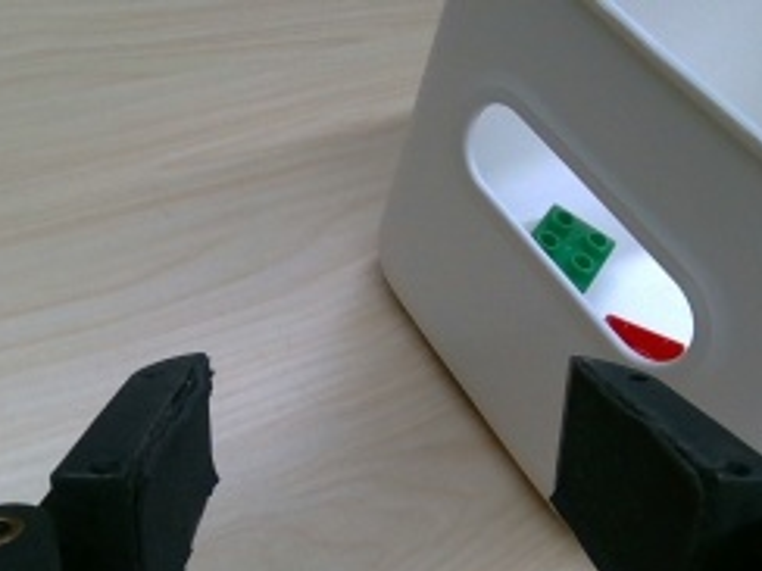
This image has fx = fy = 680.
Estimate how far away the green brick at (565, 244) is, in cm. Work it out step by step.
True span ≈ 3.1 cm
Endpoints: (536, 225), (598, 266)
Span in the image = sqrt((598 - 536)^2 + (266 - 225)^2) = 74 px
Distance from the camera = focal length * true span / span in the image = 680 * 3.1 / 74 = 28.5 cm
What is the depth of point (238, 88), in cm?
33.5
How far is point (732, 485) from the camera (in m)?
0.068
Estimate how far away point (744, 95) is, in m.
0.345
